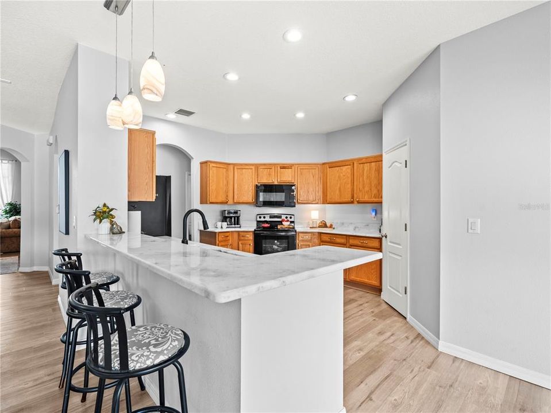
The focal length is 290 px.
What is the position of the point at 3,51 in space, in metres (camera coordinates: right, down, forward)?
(-2.52, -1.44, 2.66)

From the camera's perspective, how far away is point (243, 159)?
19.2ft

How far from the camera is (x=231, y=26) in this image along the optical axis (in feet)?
7.63

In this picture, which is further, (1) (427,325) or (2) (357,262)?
(1) (427,325)

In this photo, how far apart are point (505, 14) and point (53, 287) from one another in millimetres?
6306

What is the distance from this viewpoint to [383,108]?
4.04m

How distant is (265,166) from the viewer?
569 cm

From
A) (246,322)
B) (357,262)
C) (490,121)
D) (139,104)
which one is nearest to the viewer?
(246,322)

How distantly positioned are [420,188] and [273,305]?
7.47 feet

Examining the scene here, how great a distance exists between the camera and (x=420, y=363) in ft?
7.64

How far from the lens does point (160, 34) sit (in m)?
2.43

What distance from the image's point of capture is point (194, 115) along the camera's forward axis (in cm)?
465

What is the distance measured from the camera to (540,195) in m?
2.05

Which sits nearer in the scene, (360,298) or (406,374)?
(406,374)

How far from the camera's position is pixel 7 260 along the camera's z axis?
21.4 feet

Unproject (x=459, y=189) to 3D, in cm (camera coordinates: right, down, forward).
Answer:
(156, -15, 244)

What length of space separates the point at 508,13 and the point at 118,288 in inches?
149

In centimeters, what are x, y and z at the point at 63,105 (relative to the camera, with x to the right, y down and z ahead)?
(-249, -118, 338)

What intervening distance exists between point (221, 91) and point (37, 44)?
1.80 meters

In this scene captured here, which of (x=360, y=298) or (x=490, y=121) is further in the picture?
(x=360, y=298)

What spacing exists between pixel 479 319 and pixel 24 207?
724 cm

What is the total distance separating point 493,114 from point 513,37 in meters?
0.57

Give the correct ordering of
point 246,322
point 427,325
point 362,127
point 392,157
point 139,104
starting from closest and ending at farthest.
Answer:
point 246,322 → point 139,104 → point 427,325 → point 392,157 → point 362,127
